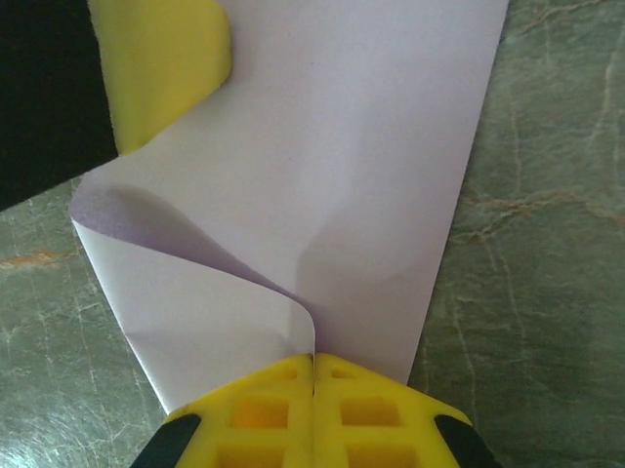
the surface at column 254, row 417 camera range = 73 mm
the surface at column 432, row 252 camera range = 80 mm
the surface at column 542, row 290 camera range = 74 mm
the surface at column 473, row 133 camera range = 75 mm
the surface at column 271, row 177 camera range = 90 mm
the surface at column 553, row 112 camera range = 70 mm
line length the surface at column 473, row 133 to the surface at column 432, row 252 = 25 mm
